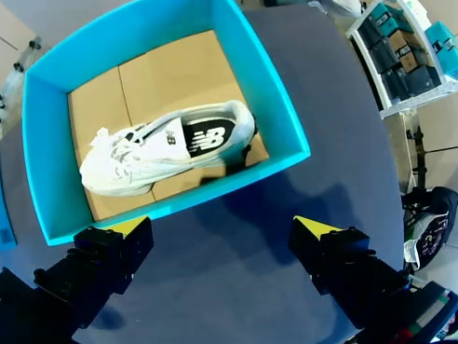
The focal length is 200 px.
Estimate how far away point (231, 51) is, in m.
0.307
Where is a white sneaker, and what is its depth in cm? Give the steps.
Location: (123, 163)
Opposite edges: (160, 117), (173, 174)
Apparent size = √((173 - 160)² + (174 - 117)²) = 58 px
Actual size ≈ 7.3 cm
Distance = focal length × actual size / apparent size = 200 × 7.3 / 58 = 25.2 cm
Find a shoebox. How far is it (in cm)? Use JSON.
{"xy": [146, 61], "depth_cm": 34.2}
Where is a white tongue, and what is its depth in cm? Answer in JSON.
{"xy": [167, 143], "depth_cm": 23.0}
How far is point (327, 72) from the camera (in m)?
0.364
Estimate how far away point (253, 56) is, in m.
0.231
